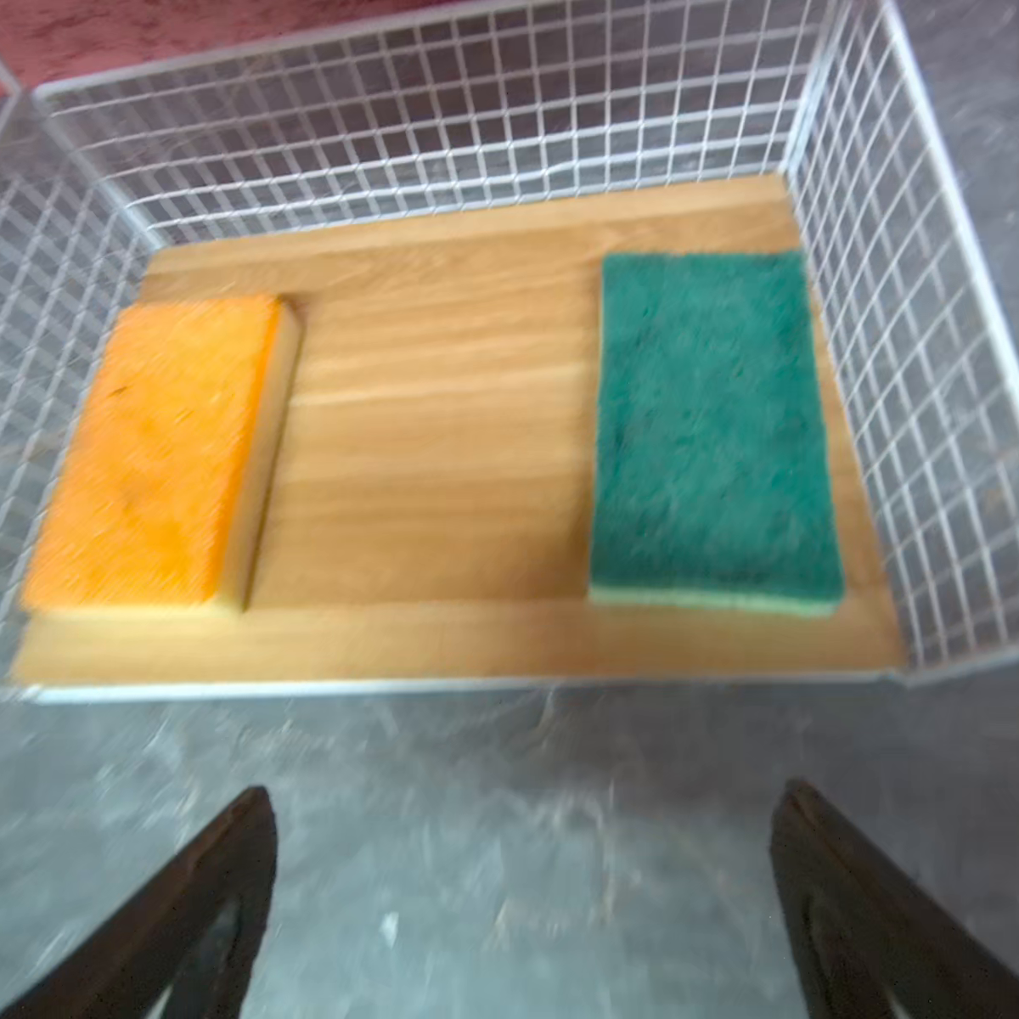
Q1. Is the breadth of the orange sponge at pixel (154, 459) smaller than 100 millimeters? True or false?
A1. true

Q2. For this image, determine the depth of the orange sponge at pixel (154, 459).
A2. Roughly 202 millimeters.

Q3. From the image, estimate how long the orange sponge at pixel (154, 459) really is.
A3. I'd guess 116 millimeters.

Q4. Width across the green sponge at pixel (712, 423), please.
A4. It's about 68 millimeters across.

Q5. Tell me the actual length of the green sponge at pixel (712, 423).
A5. That's around 115 millimeters.

